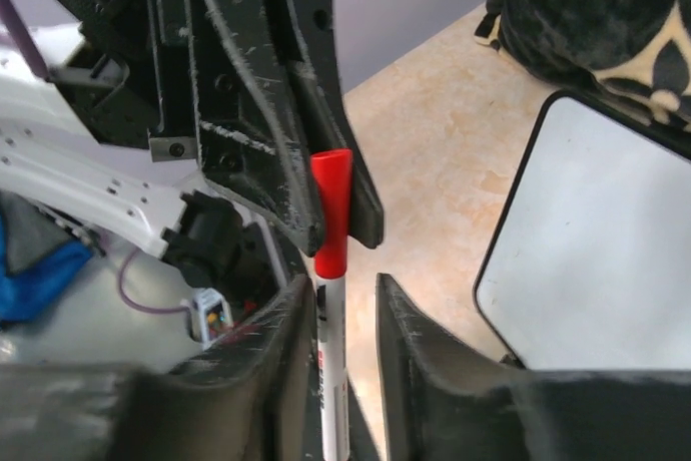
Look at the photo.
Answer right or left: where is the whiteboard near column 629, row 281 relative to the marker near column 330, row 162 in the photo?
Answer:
Right
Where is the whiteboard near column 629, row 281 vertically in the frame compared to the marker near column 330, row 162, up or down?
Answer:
Down
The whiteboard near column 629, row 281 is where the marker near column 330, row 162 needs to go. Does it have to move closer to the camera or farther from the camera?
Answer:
Farther
